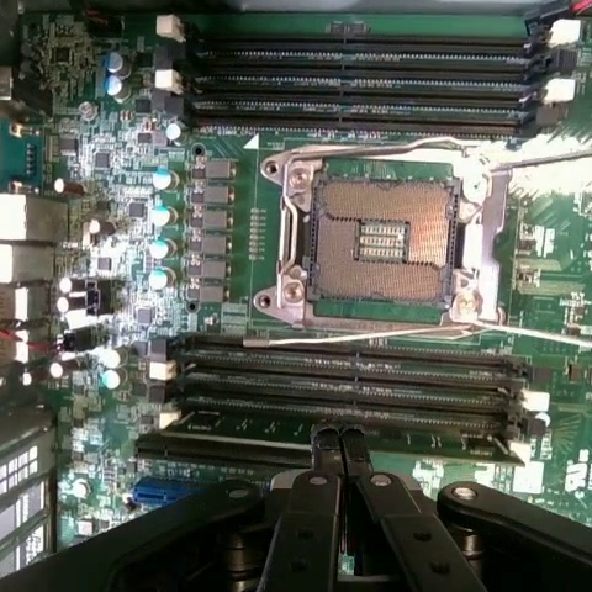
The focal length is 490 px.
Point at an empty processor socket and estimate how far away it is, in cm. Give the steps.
Location: (382, 238)
Endpoints: (314, 237), (454, 243)
Size in the image = sqrt((454 - 314)**2 + (243 - 237)**2) = 140 px
Real size ~ 5.6 cm
Depth = focal length * real size / size in the image = 490 * 5.6 / 140 = 19.6 cm
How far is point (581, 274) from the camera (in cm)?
19.2
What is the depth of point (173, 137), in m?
0.20
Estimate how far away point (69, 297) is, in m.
0.21
